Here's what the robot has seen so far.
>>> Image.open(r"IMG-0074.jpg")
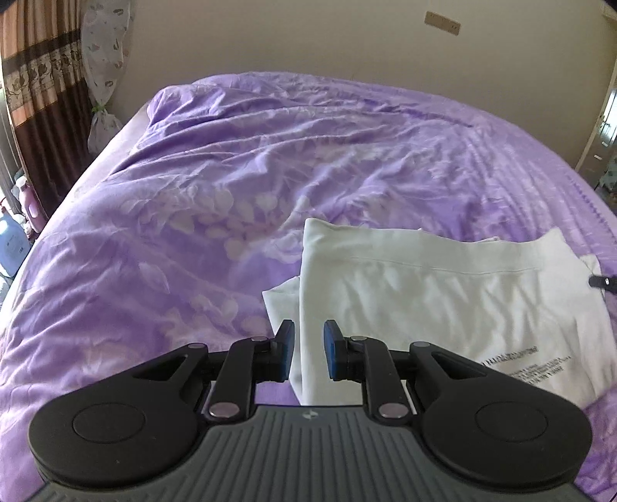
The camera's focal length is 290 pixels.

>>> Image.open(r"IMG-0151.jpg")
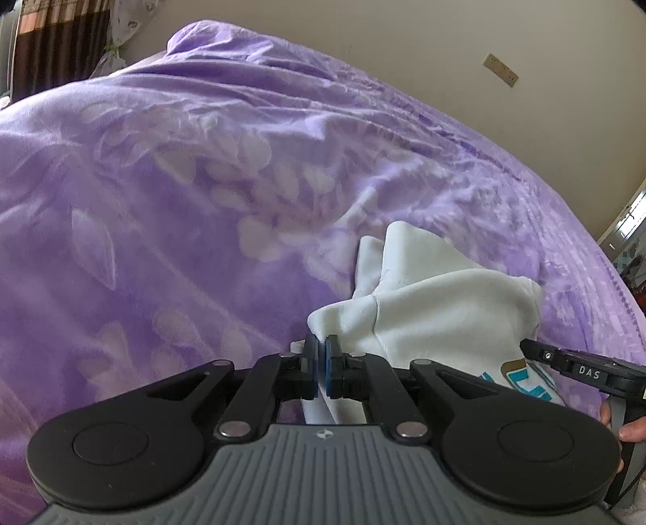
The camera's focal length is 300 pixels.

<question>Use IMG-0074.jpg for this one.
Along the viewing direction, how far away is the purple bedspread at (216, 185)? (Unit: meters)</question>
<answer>about 0.376 m</answer>
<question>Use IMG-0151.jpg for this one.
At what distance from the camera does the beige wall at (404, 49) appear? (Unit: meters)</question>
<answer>about 1.229 m</answer>
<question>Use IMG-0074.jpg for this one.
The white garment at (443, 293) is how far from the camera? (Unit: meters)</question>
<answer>about 0.336 m</answer>
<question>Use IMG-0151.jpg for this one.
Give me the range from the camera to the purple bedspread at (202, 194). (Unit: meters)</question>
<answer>about 0.178 m</answer>
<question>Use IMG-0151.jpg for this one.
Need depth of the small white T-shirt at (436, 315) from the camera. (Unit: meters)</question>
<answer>about 0.178 m</answer>
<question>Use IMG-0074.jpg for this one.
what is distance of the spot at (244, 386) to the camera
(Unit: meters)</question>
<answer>about 0.070 m</answer>
